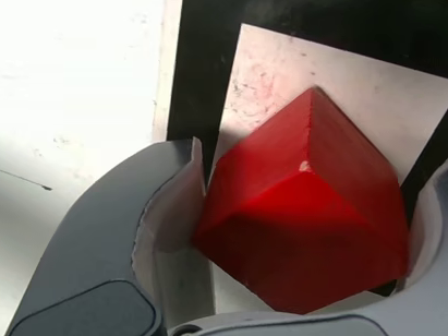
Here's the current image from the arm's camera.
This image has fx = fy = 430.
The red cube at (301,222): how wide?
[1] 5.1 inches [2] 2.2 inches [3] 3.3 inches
2
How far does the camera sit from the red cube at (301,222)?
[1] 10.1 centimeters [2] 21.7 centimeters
1
